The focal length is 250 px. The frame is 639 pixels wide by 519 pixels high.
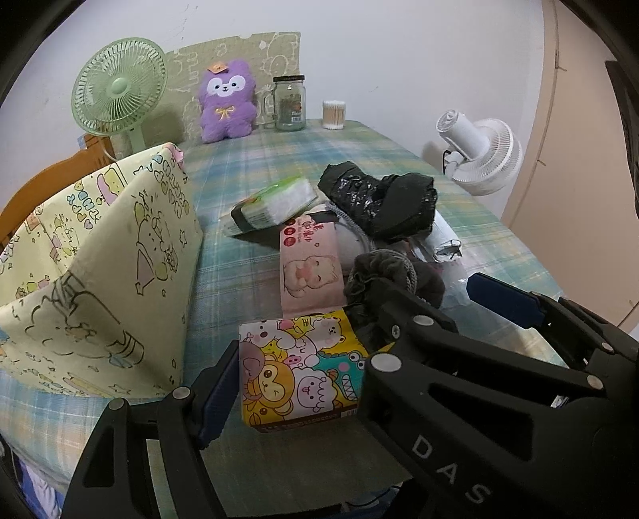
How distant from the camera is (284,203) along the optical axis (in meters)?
0.172

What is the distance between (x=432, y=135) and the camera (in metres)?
0.693

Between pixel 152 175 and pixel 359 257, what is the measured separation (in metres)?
0.132

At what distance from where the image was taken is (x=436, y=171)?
1.147ft

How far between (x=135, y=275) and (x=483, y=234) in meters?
0.303

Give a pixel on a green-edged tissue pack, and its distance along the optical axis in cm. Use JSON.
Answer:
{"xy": [276, 204], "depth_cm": 16.8}

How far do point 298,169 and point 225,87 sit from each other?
0.348 m

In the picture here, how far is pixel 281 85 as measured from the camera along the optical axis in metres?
0.416

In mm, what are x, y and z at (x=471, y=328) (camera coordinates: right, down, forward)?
(108, 35, 152)

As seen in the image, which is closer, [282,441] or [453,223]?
[282,441]

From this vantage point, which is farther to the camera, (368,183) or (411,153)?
(411,153)

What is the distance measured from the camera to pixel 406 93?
568 millimetres

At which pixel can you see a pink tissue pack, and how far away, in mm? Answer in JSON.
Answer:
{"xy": [310, 264], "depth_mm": 159}

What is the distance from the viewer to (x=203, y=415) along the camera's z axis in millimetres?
63

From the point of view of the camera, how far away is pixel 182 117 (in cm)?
47.5

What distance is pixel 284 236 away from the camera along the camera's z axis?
0.574ft

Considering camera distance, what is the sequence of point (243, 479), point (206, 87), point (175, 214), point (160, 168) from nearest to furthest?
point (243, 479), point (160, 168), point (175, 214), point (206, 87)

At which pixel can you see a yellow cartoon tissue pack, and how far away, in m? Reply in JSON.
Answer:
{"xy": [302, 369], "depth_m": 0.099}

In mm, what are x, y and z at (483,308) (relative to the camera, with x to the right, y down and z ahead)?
(127, 23, 163)

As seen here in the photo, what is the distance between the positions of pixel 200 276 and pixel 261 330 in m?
0.102
